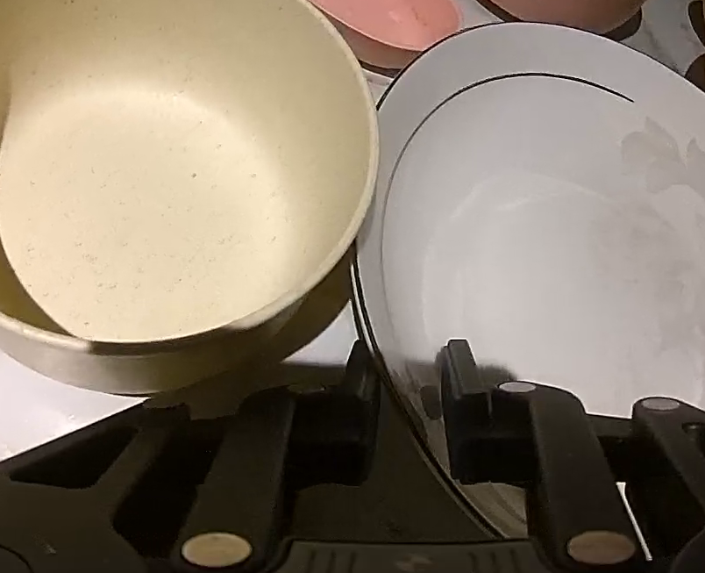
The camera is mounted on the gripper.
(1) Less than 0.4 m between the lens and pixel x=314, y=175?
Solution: Yes
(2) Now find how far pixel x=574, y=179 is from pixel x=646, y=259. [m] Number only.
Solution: 0.038
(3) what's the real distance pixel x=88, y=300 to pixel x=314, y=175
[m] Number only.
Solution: 0.068
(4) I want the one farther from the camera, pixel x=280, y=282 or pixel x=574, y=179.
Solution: pixel x=574, y=179
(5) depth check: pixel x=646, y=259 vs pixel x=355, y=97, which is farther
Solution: pixel x=646, y=259
